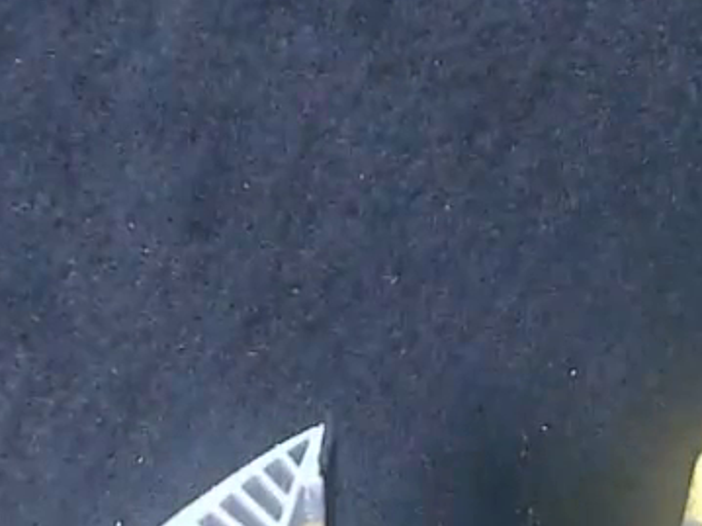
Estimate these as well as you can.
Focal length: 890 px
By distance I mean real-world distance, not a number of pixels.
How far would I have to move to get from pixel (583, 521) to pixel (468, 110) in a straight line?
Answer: About 9 centimeters.
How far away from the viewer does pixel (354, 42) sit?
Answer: About 18 centimeters.
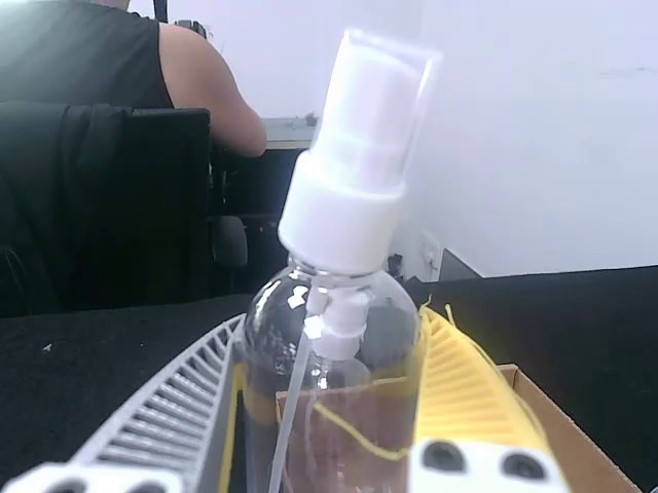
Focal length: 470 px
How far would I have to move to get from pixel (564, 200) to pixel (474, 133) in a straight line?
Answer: About 39 centimeters.
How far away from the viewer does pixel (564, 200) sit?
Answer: About 97 centimeters.
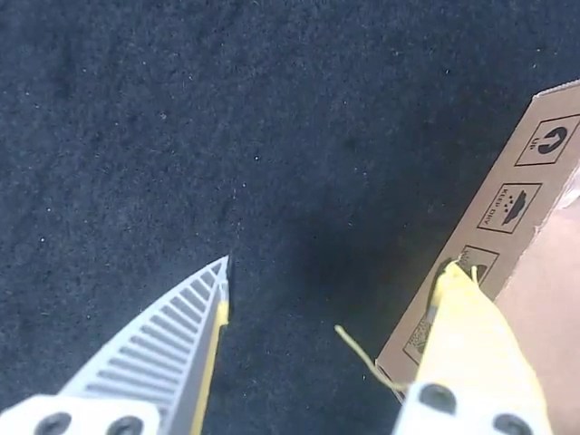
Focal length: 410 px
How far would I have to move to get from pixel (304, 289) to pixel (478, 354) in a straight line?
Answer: About 10 centimeters.
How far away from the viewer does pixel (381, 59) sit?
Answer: About 18 centimeters.
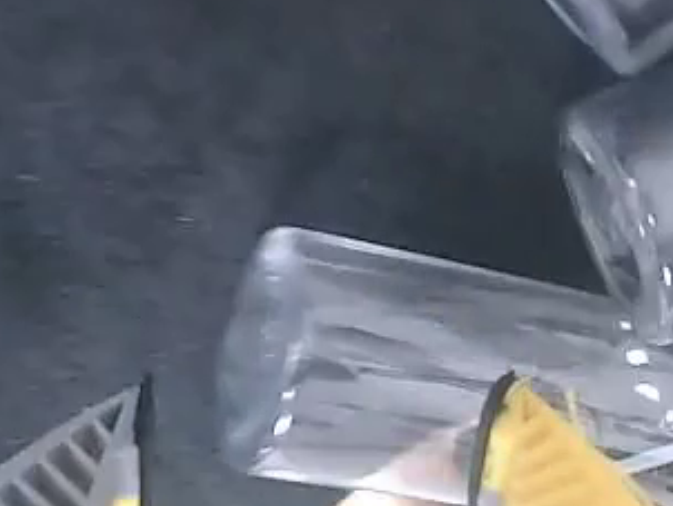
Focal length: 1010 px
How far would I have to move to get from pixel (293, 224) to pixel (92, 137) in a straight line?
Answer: About 4 centimeters.
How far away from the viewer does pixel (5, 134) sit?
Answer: About 17 centimeters.
